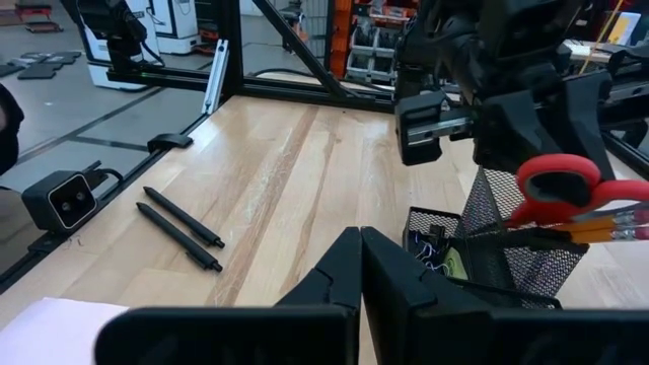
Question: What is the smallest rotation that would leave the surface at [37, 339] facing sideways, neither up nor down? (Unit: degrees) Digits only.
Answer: 88

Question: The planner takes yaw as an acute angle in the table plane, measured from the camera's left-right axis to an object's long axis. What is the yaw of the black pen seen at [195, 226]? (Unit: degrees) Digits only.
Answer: 38

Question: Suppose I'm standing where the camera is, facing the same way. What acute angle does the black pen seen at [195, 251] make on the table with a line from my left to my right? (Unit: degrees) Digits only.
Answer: 38

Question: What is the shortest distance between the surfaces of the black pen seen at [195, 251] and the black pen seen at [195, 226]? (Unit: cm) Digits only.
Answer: 1

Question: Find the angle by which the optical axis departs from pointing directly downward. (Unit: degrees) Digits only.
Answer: 56

